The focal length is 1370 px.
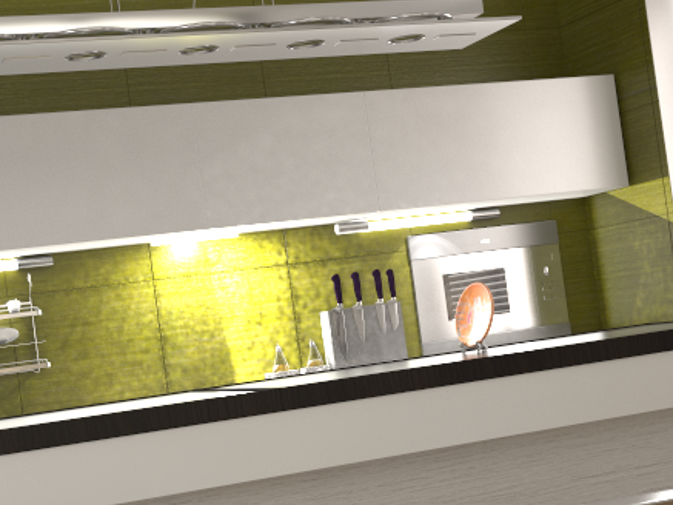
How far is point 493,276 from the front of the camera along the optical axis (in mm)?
5382

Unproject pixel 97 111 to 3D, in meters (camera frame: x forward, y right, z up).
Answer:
(4.49, -0.79, 0.46)

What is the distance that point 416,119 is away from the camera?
4.95 meters

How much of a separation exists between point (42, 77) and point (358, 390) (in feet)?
7.10

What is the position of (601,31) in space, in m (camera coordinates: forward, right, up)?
(5.38, 1.02, 0.85)

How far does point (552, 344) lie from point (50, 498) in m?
1.47

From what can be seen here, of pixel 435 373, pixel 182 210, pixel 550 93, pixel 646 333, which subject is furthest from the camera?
pixel 550 93

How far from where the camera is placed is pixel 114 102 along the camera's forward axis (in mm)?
4860

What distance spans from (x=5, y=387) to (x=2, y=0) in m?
1.34

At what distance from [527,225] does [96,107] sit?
1.77 meters

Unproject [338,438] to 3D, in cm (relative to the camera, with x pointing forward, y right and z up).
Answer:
(311, 0, -42)

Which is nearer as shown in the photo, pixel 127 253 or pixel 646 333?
pixel 646 333

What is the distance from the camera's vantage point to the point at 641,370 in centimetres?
345

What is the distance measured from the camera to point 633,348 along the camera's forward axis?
344cm

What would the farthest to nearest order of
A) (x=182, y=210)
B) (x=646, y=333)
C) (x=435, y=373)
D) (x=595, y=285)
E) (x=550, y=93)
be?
(x=595, y=285) → (x=550, y=93) → (x=182, y=210) → (x=646, y=333) → (x=435, y=373)

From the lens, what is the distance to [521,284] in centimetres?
543

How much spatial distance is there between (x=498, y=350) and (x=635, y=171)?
5.82 feet

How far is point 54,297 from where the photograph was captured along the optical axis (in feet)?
15.4

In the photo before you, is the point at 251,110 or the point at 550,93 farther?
the point at 550,93

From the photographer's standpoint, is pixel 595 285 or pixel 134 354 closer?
pixel 134 354

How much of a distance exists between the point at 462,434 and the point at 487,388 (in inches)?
5.1

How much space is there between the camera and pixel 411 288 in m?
5.25

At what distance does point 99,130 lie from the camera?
14.7ft
